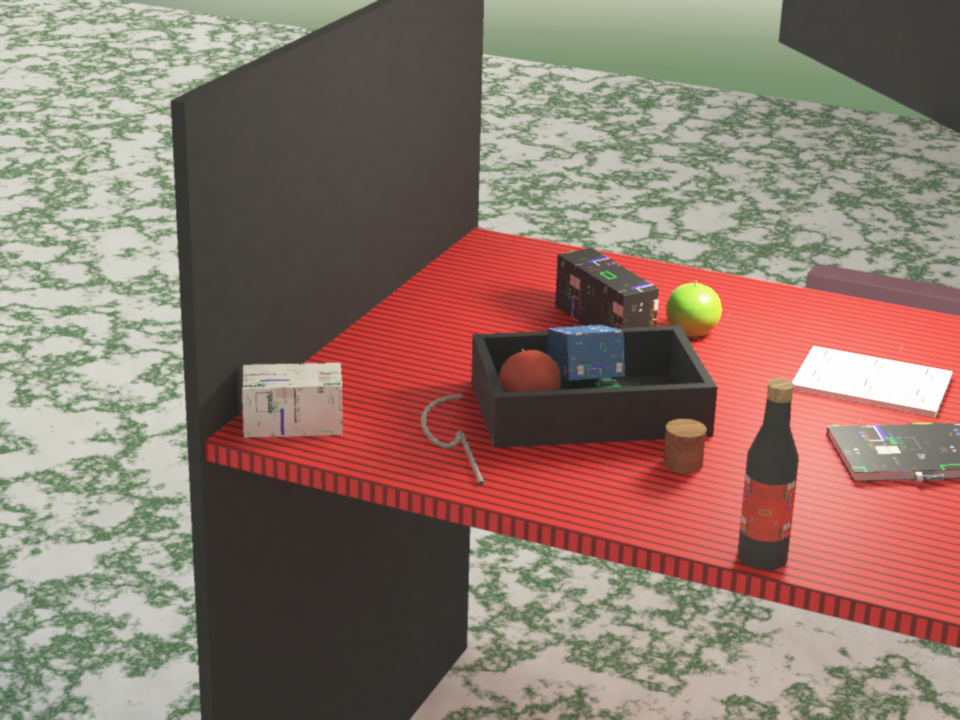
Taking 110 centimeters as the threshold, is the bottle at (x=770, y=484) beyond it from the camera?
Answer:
Yes.
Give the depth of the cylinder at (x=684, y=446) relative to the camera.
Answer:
234 centimeters.
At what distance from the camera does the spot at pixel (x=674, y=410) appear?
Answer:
243 centimeters.
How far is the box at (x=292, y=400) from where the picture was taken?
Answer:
240 centimeters.
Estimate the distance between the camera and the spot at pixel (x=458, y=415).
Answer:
250 centimeters.
